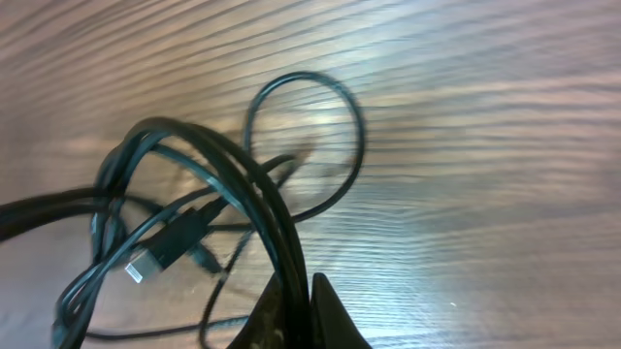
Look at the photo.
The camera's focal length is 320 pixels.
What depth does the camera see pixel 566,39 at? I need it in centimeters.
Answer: ~16 cm
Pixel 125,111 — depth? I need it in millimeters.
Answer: ~233 mm
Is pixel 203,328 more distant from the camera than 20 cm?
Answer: yes
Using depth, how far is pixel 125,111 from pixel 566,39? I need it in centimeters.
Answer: ~28 cm
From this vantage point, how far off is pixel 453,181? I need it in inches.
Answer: ~8 in
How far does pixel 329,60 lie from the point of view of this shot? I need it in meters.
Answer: ~0.19 m
